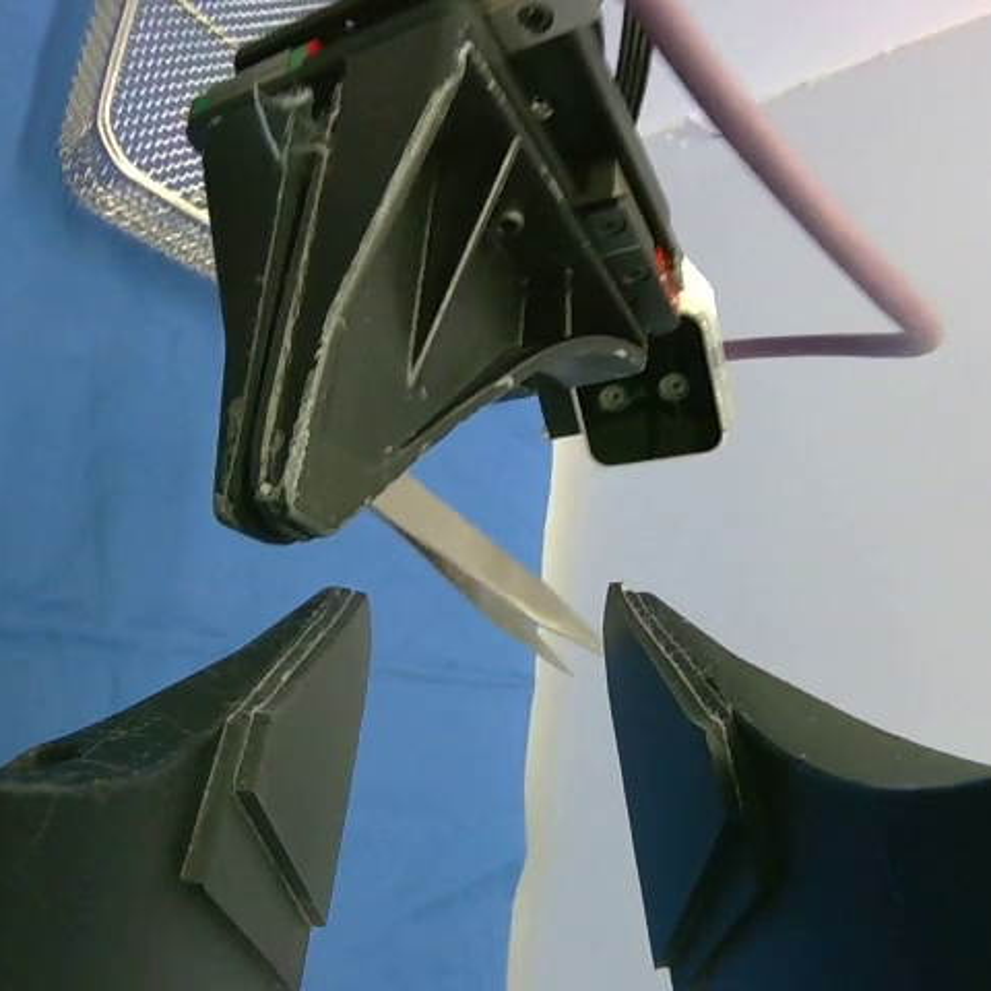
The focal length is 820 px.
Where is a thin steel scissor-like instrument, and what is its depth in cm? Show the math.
Location: (471, 579)
Edge pixels: (467, 598), (505, 551)
Size in the image = √((505 − 467)² + (598 − 551)²) = 60 px
True size ≈ 1.3 cm
Distance from the camera = focal length × true size / size in the image = 820 × 1.3 / 60 = 17.8 cm
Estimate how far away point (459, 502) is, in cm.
69.5
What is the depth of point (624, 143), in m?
0.164
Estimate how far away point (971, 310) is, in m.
0.656
